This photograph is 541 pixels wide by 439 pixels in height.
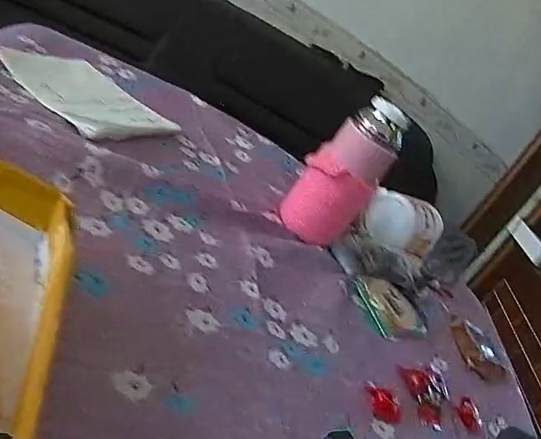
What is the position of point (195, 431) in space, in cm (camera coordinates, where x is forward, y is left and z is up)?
(28.6, 4.3, -12.5)

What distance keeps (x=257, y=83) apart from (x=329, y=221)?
1.085 metres

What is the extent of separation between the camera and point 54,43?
66.1cm

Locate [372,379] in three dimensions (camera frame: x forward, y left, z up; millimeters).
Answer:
(462, -99, -146)

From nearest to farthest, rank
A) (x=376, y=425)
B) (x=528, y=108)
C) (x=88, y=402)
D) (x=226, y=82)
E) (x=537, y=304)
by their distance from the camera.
(x=88, y=402), (x=376, y=425), (x=537, y=304), (x=226, y=82), (x=528, y=108)

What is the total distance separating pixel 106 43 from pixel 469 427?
54.54 inches

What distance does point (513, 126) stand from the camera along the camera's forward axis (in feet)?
6.520

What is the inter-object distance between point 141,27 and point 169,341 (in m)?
1.340

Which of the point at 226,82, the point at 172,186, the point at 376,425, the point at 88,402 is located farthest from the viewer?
the point at 226,82

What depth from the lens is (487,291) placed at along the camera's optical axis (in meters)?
1.586

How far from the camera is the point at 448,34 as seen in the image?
5.925 ft

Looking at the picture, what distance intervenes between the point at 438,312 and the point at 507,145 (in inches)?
62.66

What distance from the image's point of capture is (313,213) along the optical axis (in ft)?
1.954

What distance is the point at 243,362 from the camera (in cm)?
36.6

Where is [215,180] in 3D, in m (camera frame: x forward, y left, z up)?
(0.596, 0.062, 0.045)

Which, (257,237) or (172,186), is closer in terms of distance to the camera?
(172,186)

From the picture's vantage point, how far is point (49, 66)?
581 mm

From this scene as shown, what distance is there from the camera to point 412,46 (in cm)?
182.0

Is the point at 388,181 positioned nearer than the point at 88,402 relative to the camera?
No

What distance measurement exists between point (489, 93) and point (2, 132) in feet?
6.386

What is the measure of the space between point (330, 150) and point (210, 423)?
0.370m

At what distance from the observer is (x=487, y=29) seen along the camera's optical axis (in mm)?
1800

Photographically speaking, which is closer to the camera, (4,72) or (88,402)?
(88,402)
